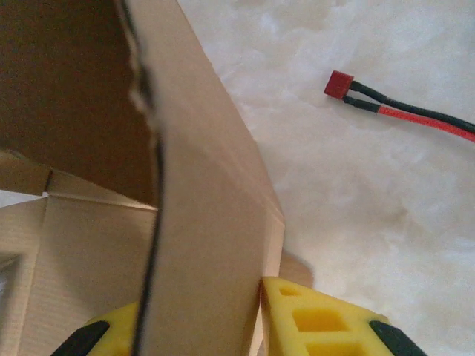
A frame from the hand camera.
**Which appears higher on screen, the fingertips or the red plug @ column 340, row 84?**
The red plug @ column 340, row 84

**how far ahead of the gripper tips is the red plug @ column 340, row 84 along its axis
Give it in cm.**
About 9.4 cm

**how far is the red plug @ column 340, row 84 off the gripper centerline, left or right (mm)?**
Right by 55 mm

